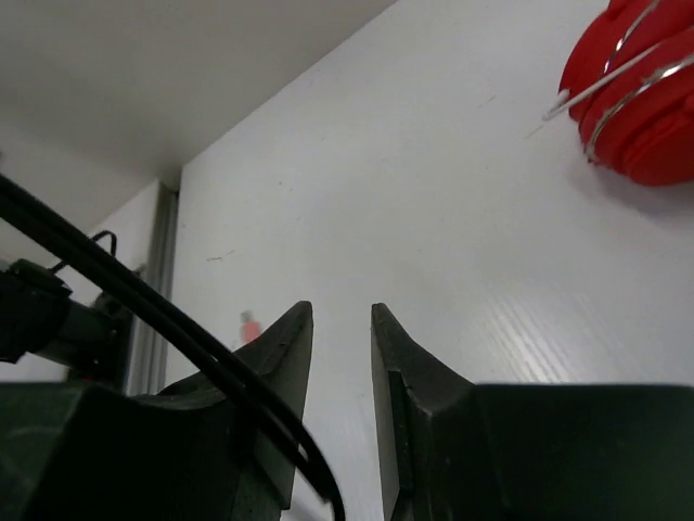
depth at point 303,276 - 0.365 m.
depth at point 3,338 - 0.361 m.
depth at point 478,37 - 0.424 m.
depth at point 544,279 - 0.248 m.
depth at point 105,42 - 0.524 m.
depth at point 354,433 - 0.258 m.
